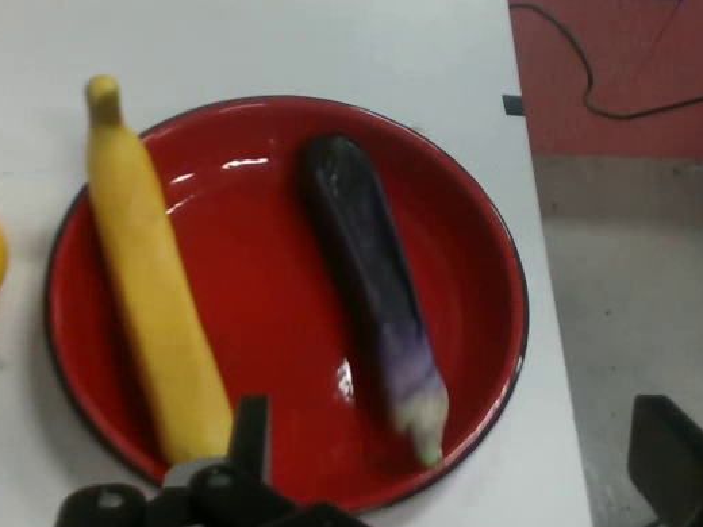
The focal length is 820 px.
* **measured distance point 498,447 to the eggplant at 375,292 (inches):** 3.9
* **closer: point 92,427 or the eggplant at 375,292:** point 92,427
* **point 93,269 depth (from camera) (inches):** 16.1
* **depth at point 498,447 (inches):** 16.4
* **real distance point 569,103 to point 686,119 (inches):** 7.4
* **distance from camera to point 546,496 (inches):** 16.1
